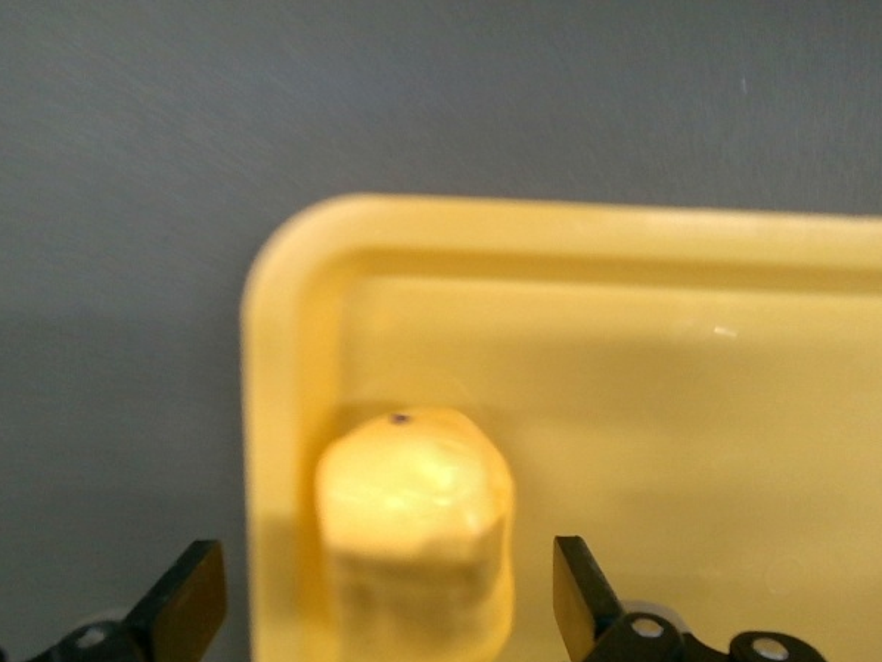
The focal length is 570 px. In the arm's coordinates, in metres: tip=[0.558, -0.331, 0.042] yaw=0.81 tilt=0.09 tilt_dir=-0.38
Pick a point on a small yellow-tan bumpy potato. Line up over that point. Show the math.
Small yellow-tan bumpy potato: at (416, 538)
Where the gripper would land: (390, 576)
Error right in the image ~ 0.008 m
Error up in the image ~ 0.013 m
Image right, in the arm's axes = (cos(yaw), sin(yaw)) = (cos(0.81), sin(0.81)) = (0.689, 0.724)
Image up, in the arm's axes = (-sin(yaw), cos(yaw)) = (-0.724, 0.689)
Move = error right * image right + error up * image up = 0.008 * (0.689, 0.724) + 0.013 * (-0.724, 0.689) = (-0.004, 0.015) m
Target = tip + move = (0.558, -0.331) + (-0.004, 0.015) = (0.554, -0.316) m
Distance to move = sqrt((-0.004)**2 + 0.015**2) = 0.016 m
Lined up before the move (within 0.02 m)? 0.016 < 0.02, so yes
